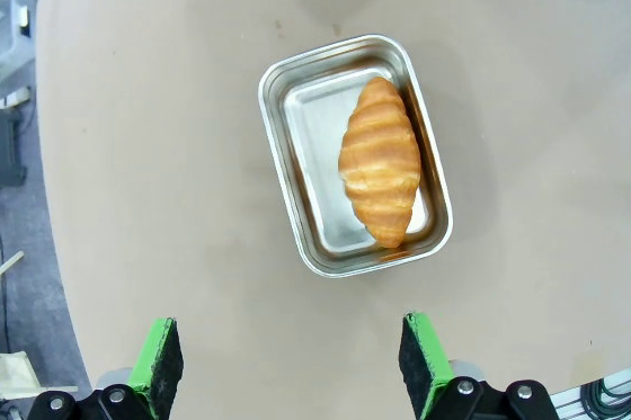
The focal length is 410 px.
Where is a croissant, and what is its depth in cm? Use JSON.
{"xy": [379, 163], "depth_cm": 32.2}
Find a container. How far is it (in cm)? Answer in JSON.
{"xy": [308, 92], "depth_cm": 37.1}
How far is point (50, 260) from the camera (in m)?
1.516
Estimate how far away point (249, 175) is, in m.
0.395
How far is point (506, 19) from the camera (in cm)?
32.4
